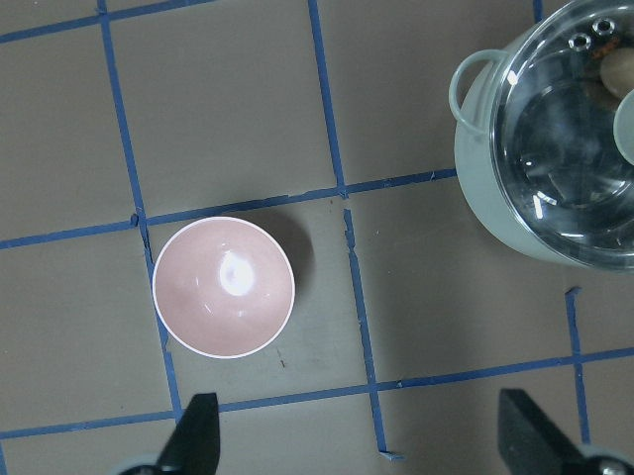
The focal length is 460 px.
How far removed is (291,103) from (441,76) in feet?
0.559

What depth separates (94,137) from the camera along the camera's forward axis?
1.762 feet

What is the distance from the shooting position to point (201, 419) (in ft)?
0.419

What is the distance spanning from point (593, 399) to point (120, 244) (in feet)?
1.930

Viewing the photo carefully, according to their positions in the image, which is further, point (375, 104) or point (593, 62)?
point (375, 104)

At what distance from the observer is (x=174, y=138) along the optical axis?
533 mm

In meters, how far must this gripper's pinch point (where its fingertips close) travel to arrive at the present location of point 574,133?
0.353

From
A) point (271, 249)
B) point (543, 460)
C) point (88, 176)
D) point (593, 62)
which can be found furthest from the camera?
point (88, 176)

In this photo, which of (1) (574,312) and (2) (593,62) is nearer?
(2) (593,62)

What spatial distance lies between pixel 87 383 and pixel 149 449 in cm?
11.2

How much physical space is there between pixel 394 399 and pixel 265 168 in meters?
0.313

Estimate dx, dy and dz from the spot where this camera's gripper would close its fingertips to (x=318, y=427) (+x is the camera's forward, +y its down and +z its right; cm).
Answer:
(39.4, 17.3, -1.5)

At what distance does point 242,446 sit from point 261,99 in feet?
1.372

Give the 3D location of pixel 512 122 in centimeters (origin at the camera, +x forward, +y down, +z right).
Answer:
(39.0, -9.7, 16.3)

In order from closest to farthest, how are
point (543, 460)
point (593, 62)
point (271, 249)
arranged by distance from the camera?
point (543, 460)
point (593, 62)
point (271, 249)

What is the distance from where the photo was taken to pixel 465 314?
1.752ft

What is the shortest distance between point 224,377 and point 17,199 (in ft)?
1.077

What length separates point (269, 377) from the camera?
552 millimetres

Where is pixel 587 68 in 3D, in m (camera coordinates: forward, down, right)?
(0.394, -0.145, 0.230)

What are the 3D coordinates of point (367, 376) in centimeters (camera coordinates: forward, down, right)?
(54.6, 16.7, 5.4)

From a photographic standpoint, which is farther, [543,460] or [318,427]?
[318,427]

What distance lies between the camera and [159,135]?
0.533 metres

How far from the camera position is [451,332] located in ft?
1.761

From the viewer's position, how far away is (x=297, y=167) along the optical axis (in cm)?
52.9

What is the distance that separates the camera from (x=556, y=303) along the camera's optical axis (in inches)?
20.78

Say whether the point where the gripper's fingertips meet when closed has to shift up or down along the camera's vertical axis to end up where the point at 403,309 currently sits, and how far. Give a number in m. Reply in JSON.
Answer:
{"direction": "down", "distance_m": 0.027}

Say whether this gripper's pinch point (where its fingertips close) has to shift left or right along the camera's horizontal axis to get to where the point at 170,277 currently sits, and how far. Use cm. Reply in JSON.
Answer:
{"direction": "left", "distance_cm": 17.5}
